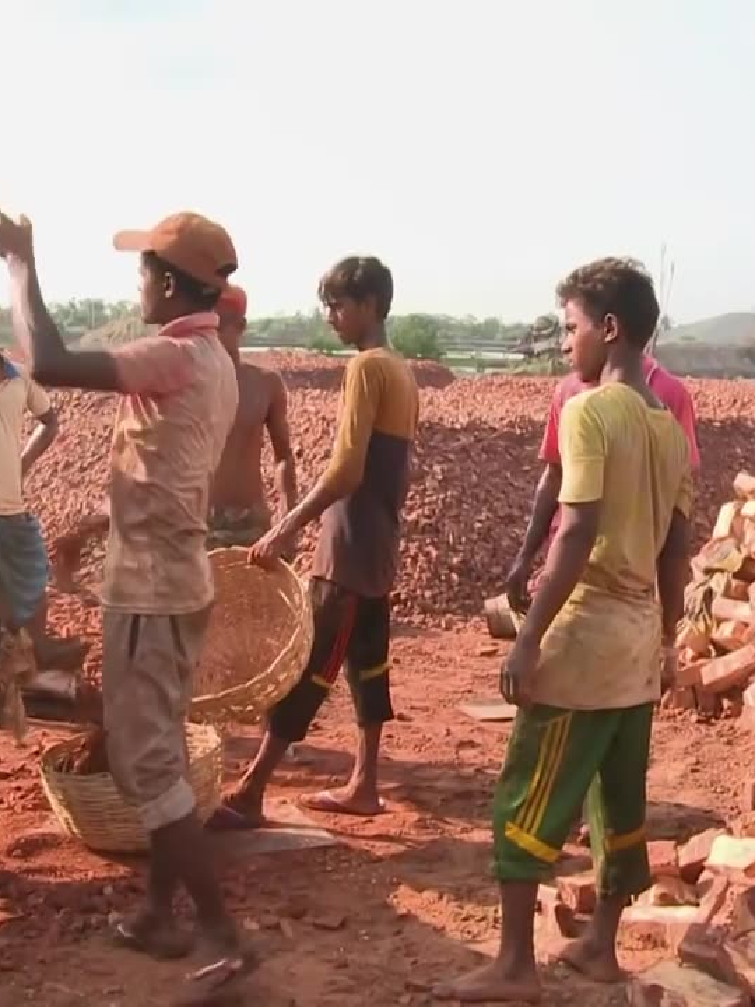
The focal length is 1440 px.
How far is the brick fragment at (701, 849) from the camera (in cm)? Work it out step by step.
Opposite edges: (718, 827), (685, 880)
Physical span ≈ 20.1 cm
Apparent span = √((718 - 685)² + (880 - 827)²) = 62 px
Distance = focal length · physical span / apparent span = 1440 · 20.1 / 62 = 466.8 cm
